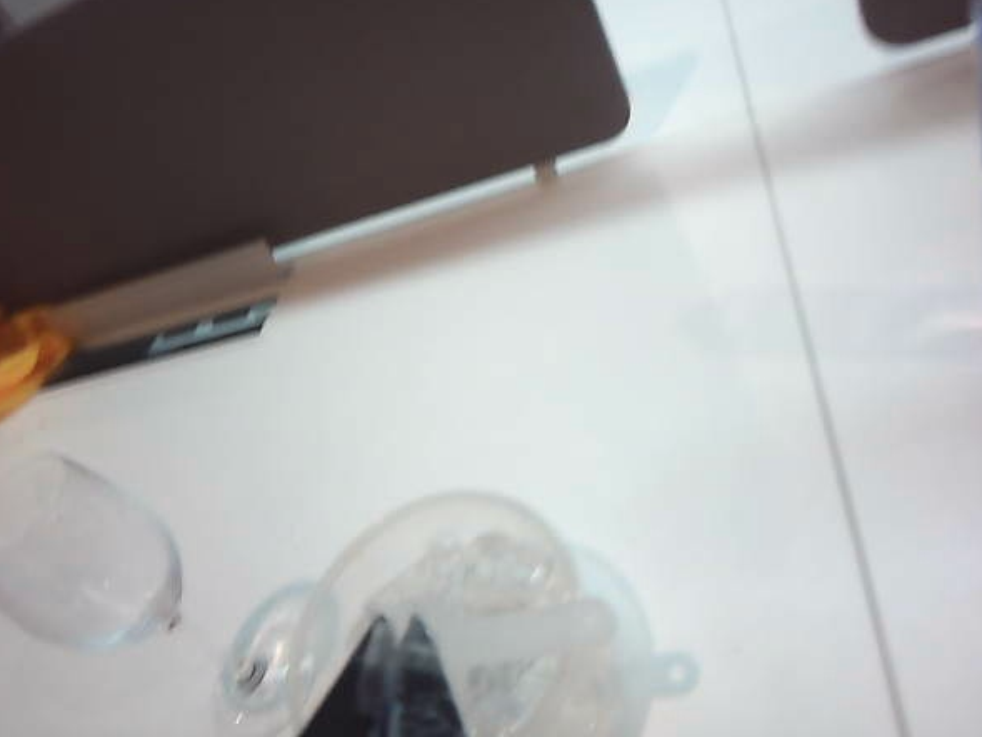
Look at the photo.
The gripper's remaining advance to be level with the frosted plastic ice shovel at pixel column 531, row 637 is 164 mm.
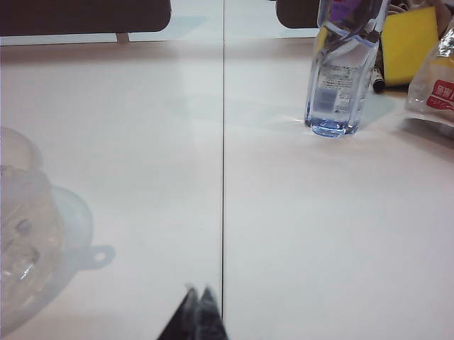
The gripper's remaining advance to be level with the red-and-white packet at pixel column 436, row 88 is 276 mm.
